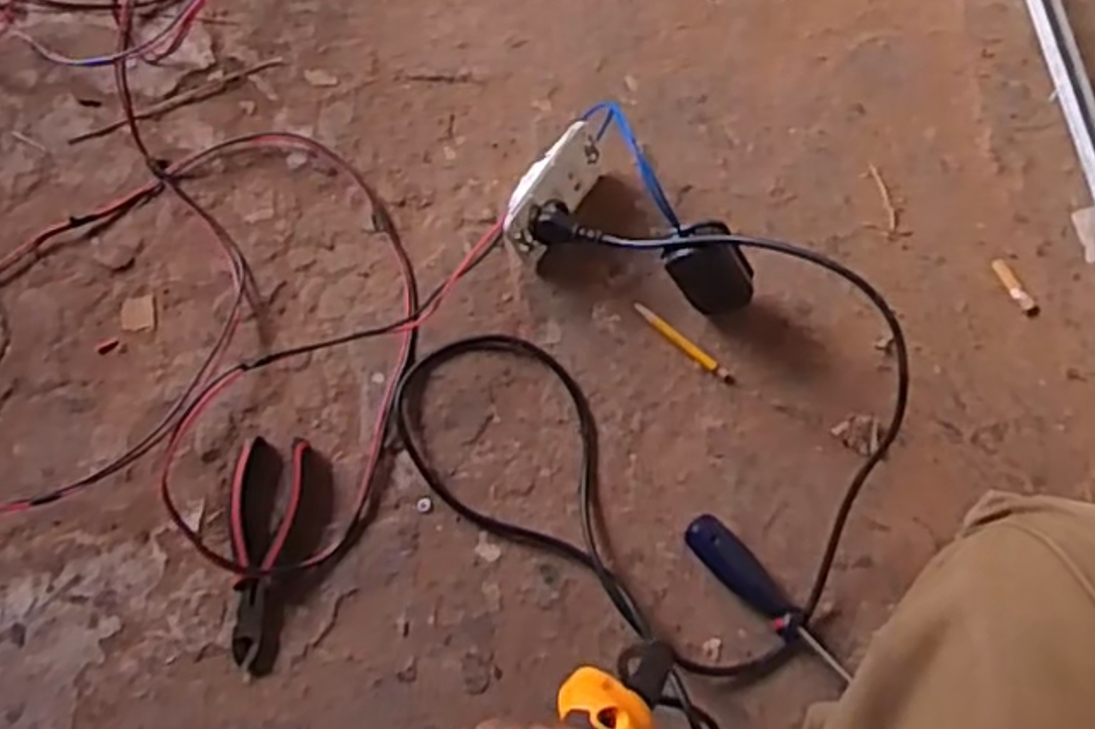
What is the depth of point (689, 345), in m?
0.780
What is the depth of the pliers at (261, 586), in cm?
72.7
